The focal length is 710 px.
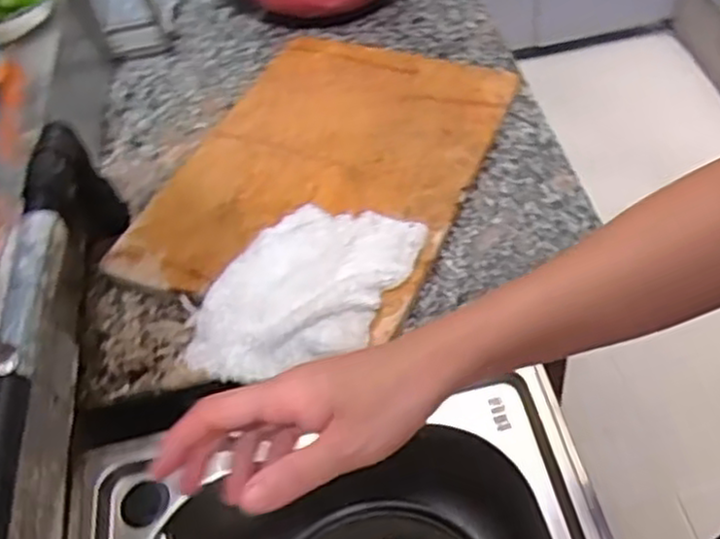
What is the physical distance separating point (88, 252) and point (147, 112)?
0.207 meters

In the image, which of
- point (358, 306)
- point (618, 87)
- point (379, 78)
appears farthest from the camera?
point (618, 87)

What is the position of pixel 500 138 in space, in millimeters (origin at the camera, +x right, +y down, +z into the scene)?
(153, -142, 747)

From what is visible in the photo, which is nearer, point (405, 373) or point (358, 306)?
point (405, 373)

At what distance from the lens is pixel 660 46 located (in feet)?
6.187

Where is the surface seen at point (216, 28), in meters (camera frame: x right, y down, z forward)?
(-0.187, -0.320, 0.942)

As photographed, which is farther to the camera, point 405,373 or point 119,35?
point 119,35

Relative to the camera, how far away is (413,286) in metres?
0.623

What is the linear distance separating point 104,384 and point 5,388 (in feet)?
0.487

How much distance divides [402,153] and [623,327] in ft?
1.289

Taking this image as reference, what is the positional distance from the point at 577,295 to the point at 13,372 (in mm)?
367

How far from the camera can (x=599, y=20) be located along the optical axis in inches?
74.73

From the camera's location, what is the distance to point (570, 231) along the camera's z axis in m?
0.658

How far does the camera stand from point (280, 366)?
61.2 centimetres

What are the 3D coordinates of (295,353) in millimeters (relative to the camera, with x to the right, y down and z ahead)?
(-51, 68, 609)

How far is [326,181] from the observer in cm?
72.0

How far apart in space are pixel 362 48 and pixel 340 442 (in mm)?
635

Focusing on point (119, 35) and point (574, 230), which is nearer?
point (574, 230)

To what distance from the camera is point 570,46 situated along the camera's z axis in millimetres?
1952

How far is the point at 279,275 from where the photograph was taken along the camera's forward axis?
2.098 ft

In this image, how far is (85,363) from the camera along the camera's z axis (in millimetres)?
651

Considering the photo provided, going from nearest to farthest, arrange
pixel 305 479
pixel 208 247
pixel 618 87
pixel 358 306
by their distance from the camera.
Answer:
pixel 305 479
pixel 358 306
pixel 208 247
pixel 618 87

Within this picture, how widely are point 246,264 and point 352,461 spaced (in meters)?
0.349
